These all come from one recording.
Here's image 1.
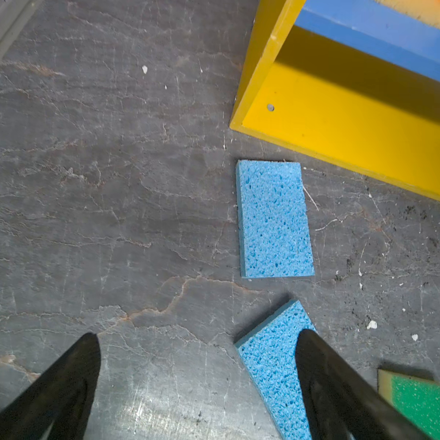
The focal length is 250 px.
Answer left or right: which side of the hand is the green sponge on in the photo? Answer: Right
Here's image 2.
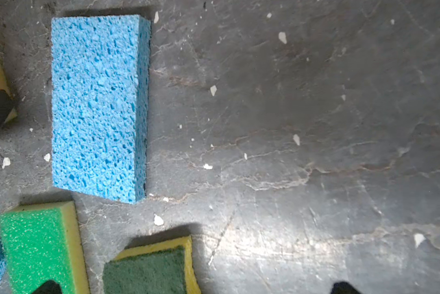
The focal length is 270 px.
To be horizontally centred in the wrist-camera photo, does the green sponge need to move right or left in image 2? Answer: Right
